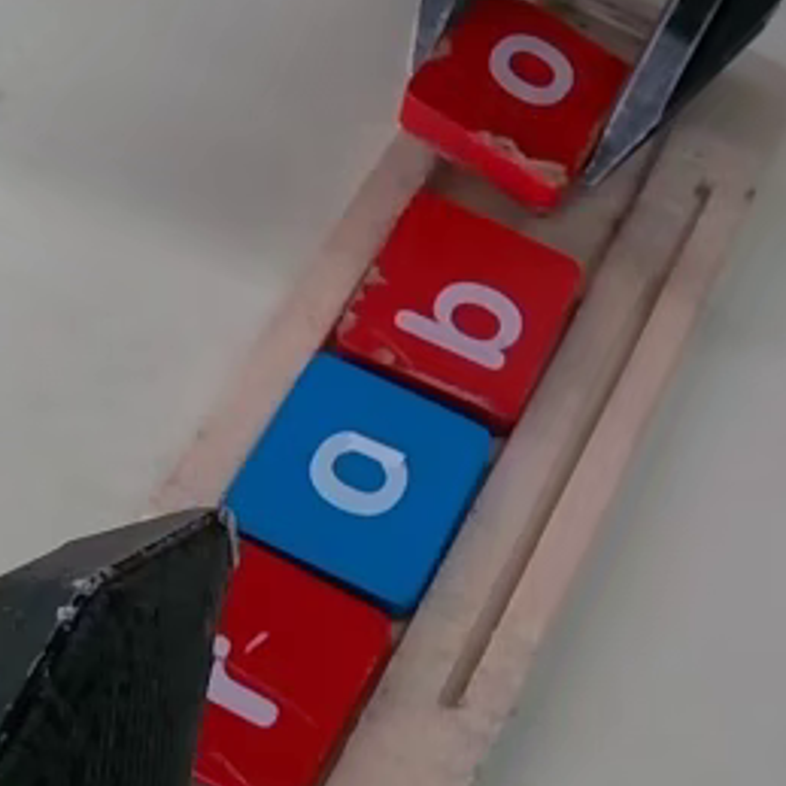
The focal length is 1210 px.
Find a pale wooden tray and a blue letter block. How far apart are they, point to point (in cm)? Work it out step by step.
Pale wooden tray: at (653, 226), depth: about 20.9 cm
Blue letter block: at (359, 484), depth: about 17.7 cm
Difference in the image plane: about 6.4 cm
Depth difference = 20.9 - 17.7 = 3.2 cm
Distance = sqrt(difference in the image plane^2 + depth difference^2) = sqrt(6.4^2 + 3.2^2) = 7.2 cm
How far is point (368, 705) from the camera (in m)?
0.169
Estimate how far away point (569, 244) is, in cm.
20.6
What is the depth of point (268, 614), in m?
0.167
